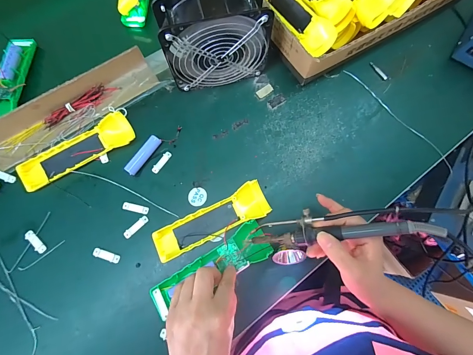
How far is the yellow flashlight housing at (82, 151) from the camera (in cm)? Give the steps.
Edge pixels: (19, 178), (129, 122)
True size ~ 18.5 cm
Size in the image = sqrt((129 - 19)**2 + (178 - 122)**2) = 123 px
Focal length ~ 270 px
Distance = focal length * true size / size in the image = 270 * 18.5 / 123 = 40.6 cm
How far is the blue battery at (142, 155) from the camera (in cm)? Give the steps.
Edge pixels: (157, 137), (127, 173)
True size ~ 7.1 cm
Size in the image = sqrt((157 - 127)**2 + (173 - 137)**2) = 47 px
Distance = focal length * true size / size in the image = 270 * 7.1 / 47 = 40.8 cm
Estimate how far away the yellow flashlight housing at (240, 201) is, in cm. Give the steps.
Edge pixels: (156, 249), (264, 195)
True size ~ 17.1 cm
Size in the image = sqrt((264 - 156)**2 + (249 - 195)**2) = 121 px
Distance = focal length * true size / size in the image = 270 * 17.1 / 121 = 38.2 cm
